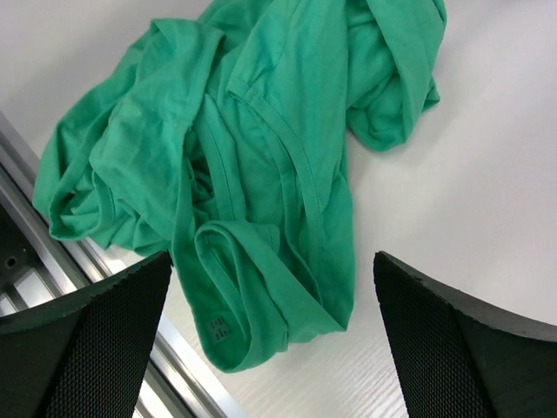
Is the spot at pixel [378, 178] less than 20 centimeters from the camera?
no
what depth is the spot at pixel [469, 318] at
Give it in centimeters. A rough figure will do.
around 8 centimeters
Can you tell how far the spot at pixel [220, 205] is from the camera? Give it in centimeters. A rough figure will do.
around 23 centimeters
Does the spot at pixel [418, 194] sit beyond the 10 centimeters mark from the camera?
yes
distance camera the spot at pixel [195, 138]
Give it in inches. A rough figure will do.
around 9 inches
